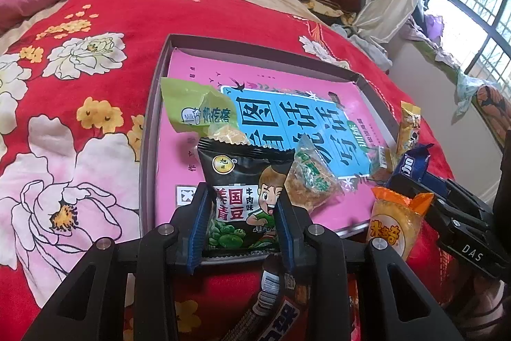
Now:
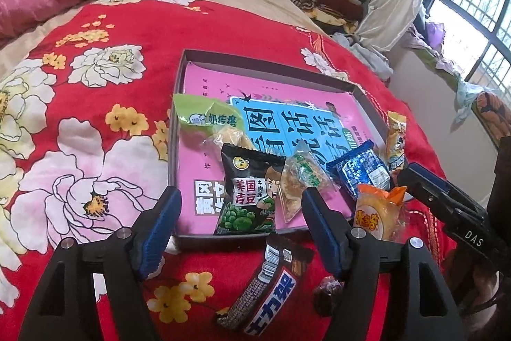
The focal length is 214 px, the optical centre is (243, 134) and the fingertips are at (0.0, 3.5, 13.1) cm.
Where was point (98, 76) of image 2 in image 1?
[73, 67]
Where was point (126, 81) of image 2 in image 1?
[103, 71]
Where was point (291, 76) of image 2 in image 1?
[290, 64]
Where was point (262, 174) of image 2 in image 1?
[254, 178]
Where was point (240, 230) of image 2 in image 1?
[230, 248]
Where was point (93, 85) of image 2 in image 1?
[66, 77]
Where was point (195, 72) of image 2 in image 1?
[181, 59]
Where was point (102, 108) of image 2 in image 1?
[73, 102]
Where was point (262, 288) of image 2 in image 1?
[257, 322]
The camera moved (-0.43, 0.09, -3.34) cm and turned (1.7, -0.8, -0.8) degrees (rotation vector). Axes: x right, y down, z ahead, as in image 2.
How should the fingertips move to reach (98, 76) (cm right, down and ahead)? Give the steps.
Same point in image 1: (73, 67)
Lens distortion: too large to triangulate
Depth by eye ~ 18.9 cm
Right of the camera ~ -15.9 cm
Down from the camera ~ -6.3 cm
From the fingertips = (right, down, depth) - fingertips = (-15.9, -6.3, 18.9) - (0.0, 3.5, 13.1) = (-15.9, -9.8, 5.8) cm
Would the fingertips close on that exact spot? no
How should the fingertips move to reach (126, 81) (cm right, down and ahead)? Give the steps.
Same point in image 1: (103, 71)
Lens distortion: too large to triangulate
Depth by eye ~ 20.5 cm
Right of the camera ~ -12.8 cm
Down from the camera ~ -5.8 cm
From the fingertips = (right, down, depth) - fingertips = (-12.8, -5.8, 20.5) - (0.0, 3.5, 13.1) = (-12.8, -9.3, 7.4) cm
Would the fingertips close on that exact spot? no
